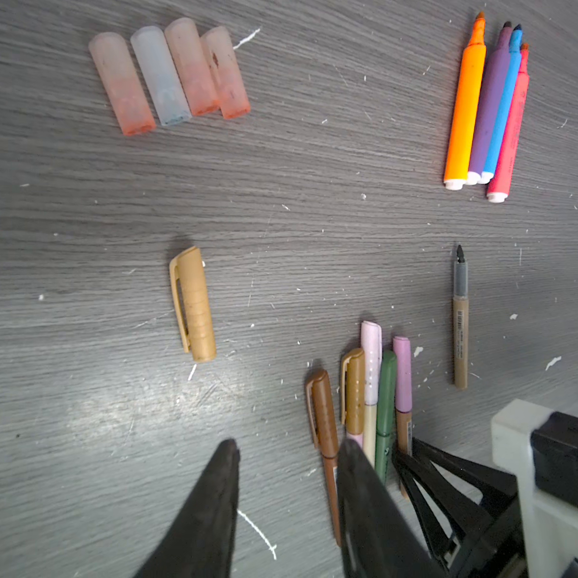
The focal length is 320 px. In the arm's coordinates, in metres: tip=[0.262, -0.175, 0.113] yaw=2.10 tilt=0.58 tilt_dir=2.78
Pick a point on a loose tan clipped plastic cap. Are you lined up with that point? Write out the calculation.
Loose tan clipped plastic cap: pixel (195, 305)
Where the gripper would land: (204, 359)
Gap right in the picture ≈ -0.004 m
Gap up in the picture ≈ 0.029 m
Picture right, in the arm's axes = (cos(yaw), sin(yaw)) = (cos(2.10), sin(2.10)) = (-0.505, 0.863)
Picture up, in the arm's axes = (-sin(yaw), cos(yaw)) = (-0.863, -0.505)
Move = gap right × picture right + gap up × picture up = -0.004 × (-0.505, 0.863) + 0.029 × (-0.863, -0.505) = (-0.023, -0.018) m
Target = tip + move = (0.262, -0.175) + (-0.023, -0.018) = (0.239, -0.193) m
Length of the move = √((-0.023)² + (-0.018)²) = 0.029 m
Lined up (within 0.02 m)? 0.029 ≥ 0.02, so no
